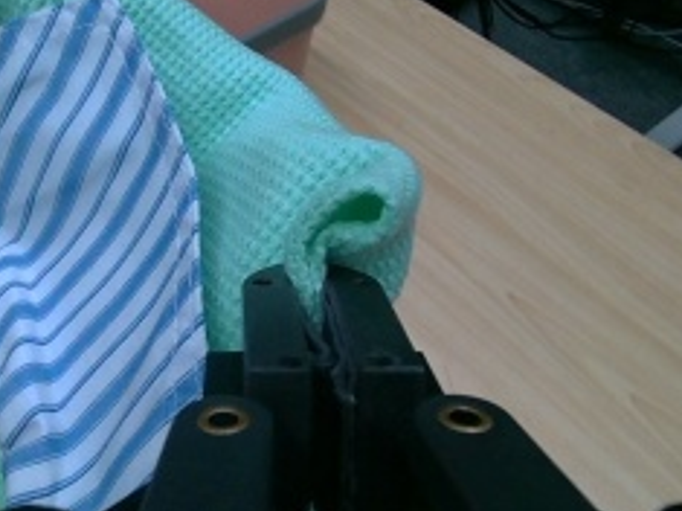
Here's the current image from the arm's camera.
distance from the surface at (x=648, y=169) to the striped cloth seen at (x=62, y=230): 41.1 cm
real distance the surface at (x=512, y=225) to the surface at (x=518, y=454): 33.8 cm
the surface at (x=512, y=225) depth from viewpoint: 39.0 cm
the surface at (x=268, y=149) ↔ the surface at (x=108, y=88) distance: 3.5 cm
